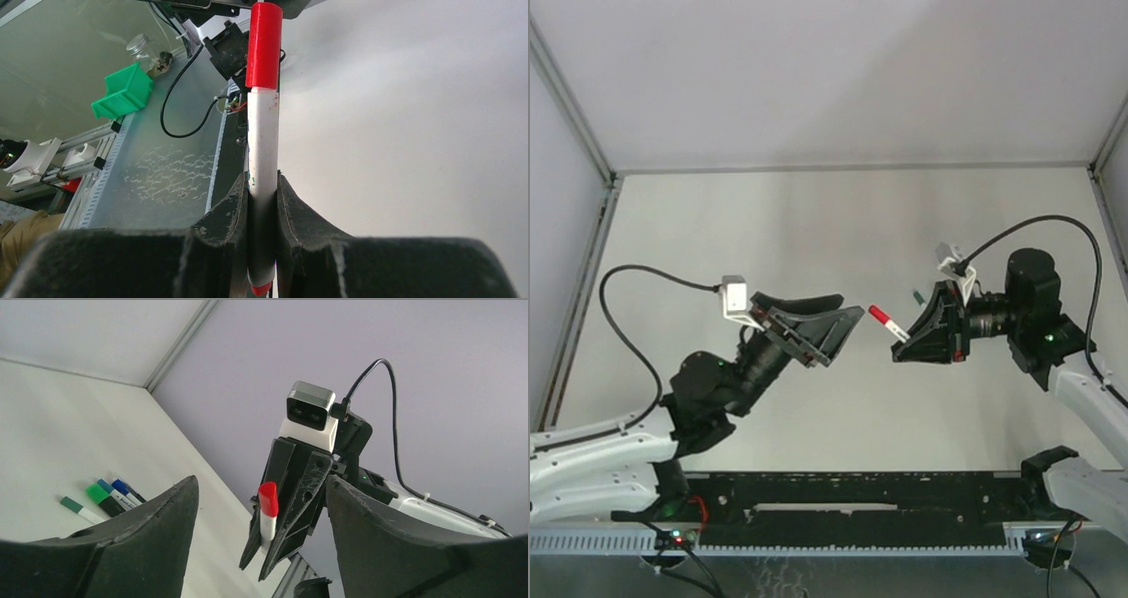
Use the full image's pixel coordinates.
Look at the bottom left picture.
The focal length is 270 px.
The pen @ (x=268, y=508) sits 5 centimeters from the gripper's fingertips.
